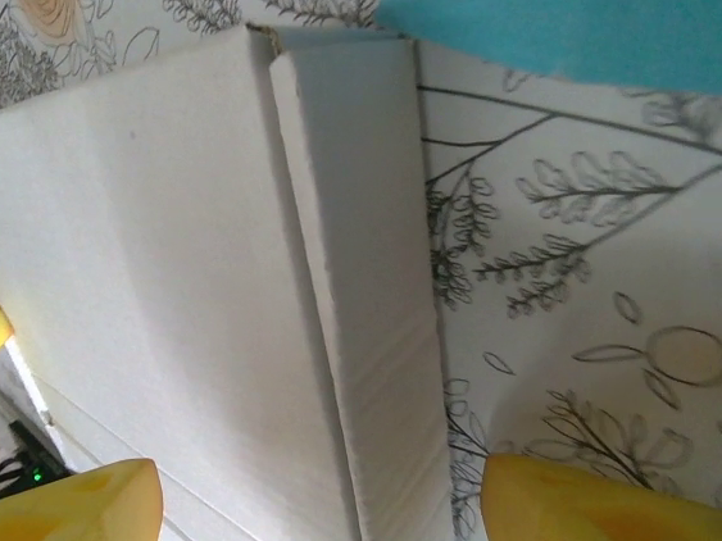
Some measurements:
<question>If the camera swivels sideways, in which direction, right or left, does the box at (190, 226) get centred before it is lost?
[1] right [2] left</question>
<answer>2</answer>
<question>Suppose the picture is shown in a mirror. Does the box at (190, 226) then appear on the right?
[1] yes [2] no</question>
<answer>1</answer>
